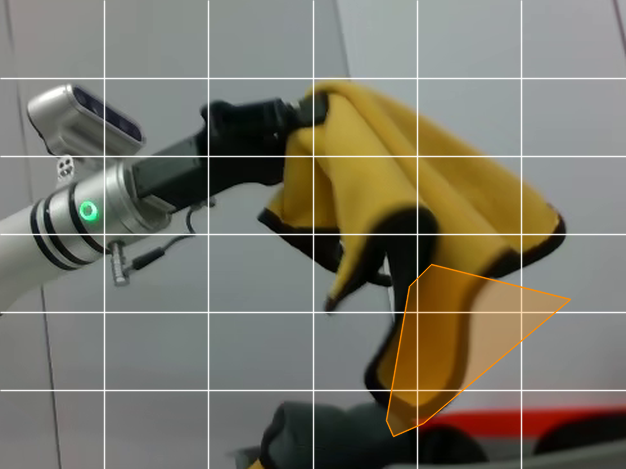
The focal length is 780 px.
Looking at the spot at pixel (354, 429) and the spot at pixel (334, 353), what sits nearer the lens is the spot at pixel (354, 429).
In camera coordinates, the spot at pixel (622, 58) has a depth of 24.5 in.
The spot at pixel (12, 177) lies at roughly 29.1 in from the camera.
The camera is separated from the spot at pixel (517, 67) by 28.3 in.
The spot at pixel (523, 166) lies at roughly 27.9 in from the camera.
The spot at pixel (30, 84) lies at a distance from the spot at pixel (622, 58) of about 21.1 in.
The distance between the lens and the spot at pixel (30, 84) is 30.1 in.
